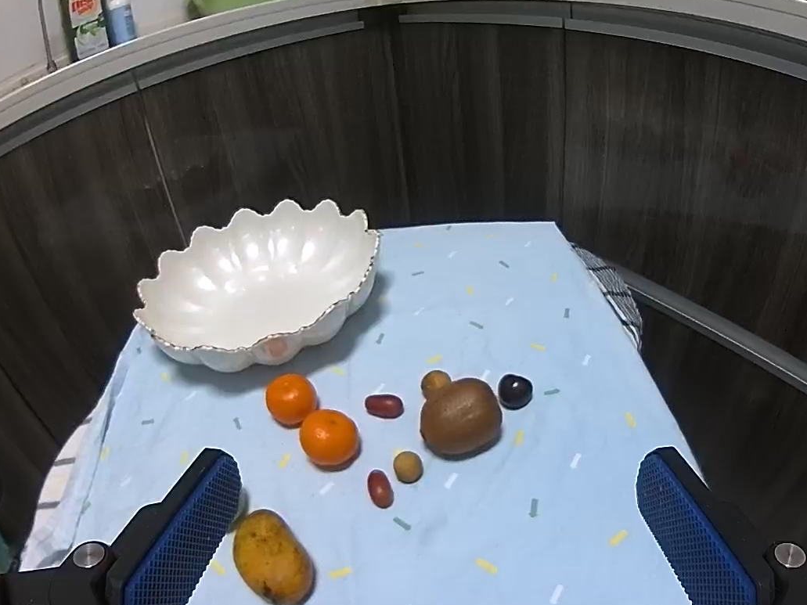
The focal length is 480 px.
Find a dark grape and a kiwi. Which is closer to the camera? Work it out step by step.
Dark grape: pixel (515, 390), depth: about 39.1 cm
Kiwi: pixel (460, 418), depth: about 34.7 cm
Comparison: 34.7 < 39.1
Answer: kiwi
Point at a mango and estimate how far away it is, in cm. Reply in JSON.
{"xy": [272, 556], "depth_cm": 27.0}
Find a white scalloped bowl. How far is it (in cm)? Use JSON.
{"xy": [259, 289], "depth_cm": 56.9}
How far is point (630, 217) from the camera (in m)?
0.571
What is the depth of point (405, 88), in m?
0.804
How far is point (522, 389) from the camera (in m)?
0.390
